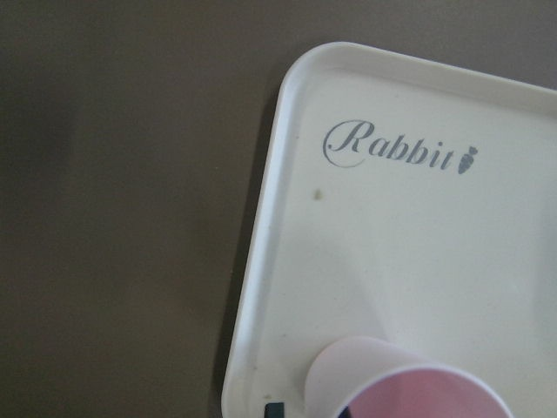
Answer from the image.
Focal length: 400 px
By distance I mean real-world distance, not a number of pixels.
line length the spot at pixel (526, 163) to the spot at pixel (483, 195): 33 millimetres
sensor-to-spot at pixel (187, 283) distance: 213 millimetres
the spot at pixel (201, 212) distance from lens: 214 millimetres
